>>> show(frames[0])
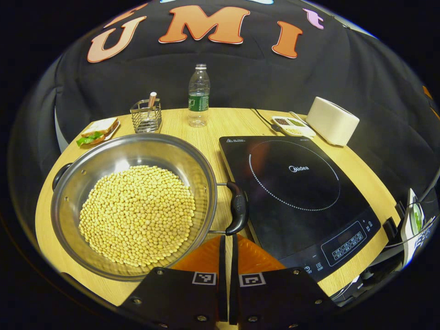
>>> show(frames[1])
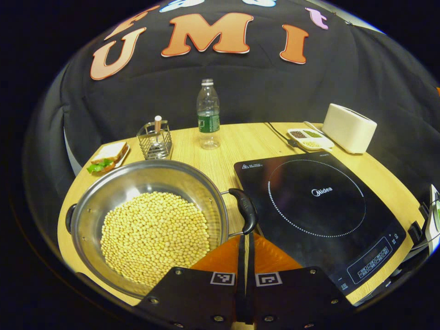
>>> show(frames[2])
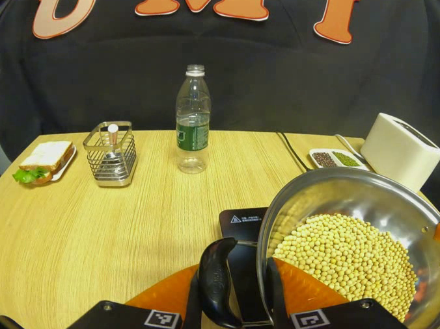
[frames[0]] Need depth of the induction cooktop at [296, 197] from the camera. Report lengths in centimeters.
20.1
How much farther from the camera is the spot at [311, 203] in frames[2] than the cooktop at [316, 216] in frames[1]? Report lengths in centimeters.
5.2
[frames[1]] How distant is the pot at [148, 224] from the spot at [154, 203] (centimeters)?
4.8
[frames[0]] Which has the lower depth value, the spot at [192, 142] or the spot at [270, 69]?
spot at [192, 142]
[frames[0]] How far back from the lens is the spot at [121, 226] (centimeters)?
17.7
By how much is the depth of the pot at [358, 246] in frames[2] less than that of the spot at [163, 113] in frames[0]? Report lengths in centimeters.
34.9
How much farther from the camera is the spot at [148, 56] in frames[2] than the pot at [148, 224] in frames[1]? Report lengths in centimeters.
27.9
